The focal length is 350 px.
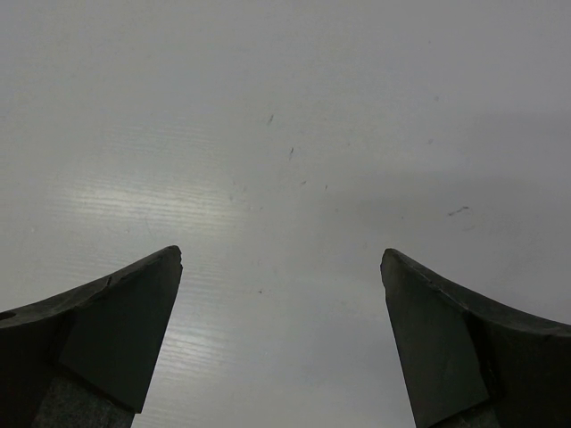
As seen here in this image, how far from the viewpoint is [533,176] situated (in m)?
0.29

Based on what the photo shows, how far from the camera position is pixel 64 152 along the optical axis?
320 millimetres

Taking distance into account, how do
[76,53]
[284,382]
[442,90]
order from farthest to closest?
1. [76,53]
2. [442,90]
3. [284,382]

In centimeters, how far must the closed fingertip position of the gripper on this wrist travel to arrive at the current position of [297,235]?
14.9

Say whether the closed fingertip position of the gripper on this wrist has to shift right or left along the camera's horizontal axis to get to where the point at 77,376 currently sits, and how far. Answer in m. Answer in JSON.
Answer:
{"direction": "left", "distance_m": 0.045}

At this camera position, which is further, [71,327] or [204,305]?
[204,305]

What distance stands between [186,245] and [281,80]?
170 millimetres

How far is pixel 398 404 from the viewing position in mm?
276

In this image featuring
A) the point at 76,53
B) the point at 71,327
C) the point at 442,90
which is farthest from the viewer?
the point at 76,53

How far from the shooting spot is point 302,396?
0.28m

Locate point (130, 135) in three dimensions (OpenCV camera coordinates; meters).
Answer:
(-0.148, -0.070, 0.318)

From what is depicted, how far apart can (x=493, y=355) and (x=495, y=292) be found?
0.836ft

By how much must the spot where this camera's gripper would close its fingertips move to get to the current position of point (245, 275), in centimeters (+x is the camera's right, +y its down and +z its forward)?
(-3.4, 3.5, 14.7)

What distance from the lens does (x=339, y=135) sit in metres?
0.31

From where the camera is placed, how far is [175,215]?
306mm

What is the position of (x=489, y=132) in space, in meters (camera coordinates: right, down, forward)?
(0.170, -0.069, 0.300)

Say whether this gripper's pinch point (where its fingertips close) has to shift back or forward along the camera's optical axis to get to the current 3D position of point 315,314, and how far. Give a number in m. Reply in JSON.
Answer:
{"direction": "forward", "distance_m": 0.140}

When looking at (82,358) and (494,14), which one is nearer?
(82,358)

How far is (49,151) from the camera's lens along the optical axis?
0.32 metres

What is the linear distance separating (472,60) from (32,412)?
1.199 ft

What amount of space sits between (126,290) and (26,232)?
11.14 inches

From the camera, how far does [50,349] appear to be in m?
0.07

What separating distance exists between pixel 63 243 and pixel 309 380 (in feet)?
0.80

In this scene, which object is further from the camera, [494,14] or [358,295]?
[494,14]

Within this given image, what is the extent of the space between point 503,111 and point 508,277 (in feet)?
0.47

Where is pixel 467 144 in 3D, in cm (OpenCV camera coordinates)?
(15.1, -5.8, 30.0)

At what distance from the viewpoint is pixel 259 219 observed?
0.30 metres
